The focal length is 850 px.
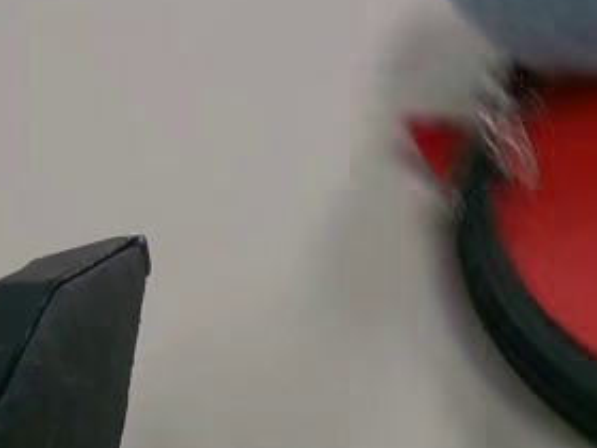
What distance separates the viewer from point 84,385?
0.084 meters

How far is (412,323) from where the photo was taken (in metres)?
0.207

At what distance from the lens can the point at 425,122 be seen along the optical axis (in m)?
0.239

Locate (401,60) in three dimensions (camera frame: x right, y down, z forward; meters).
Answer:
(0.033, -0.052, 0.263)

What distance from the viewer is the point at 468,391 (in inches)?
7.52

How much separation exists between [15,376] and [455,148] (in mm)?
171

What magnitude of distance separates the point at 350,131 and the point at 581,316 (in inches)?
3.88

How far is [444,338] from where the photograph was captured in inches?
7.91

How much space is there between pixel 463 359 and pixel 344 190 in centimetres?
6.4

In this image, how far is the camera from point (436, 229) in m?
0.218

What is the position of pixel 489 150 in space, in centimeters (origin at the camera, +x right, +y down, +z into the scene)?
(4.8, -1.9, 21.0)

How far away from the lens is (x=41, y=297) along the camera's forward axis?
0.257 ft

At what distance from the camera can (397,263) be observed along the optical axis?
0.218 meters

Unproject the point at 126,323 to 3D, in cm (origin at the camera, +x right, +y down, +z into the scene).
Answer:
(-2.0, 1.1, 10.0)

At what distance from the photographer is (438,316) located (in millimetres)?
204
